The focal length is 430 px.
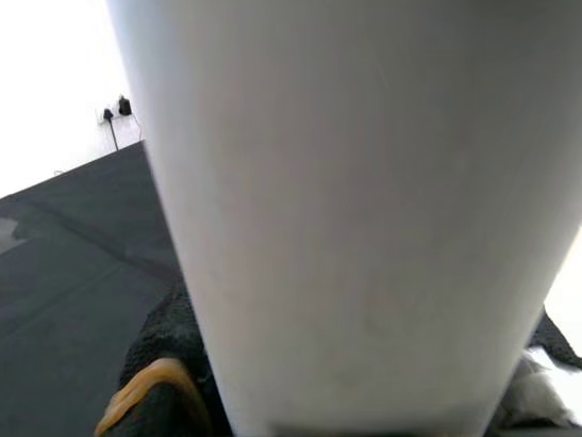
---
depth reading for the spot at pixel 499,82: 0.040 metres
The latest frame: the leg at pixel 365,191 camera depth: 0.046 metres
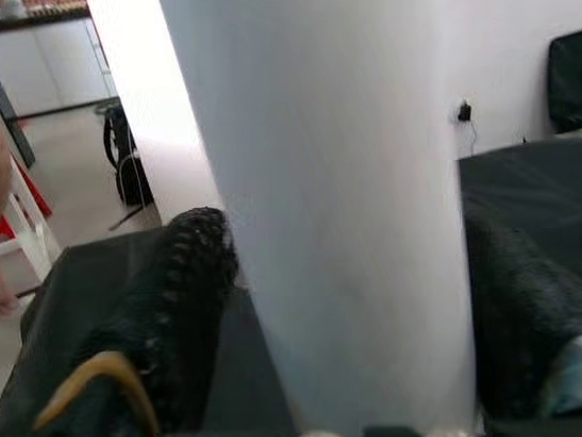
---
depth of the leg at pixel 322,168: 0.055 metres
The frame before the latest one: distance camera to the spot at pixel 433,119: 0.042 metres
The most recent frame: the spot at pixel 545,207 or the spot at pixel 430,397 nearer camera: the spot at pixel 430,397
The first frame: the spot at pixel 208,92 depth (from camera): 0.044 metres
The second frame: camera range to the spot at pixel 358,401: 0.066 metres
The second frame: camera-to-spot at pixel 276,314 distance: 0.067 metres
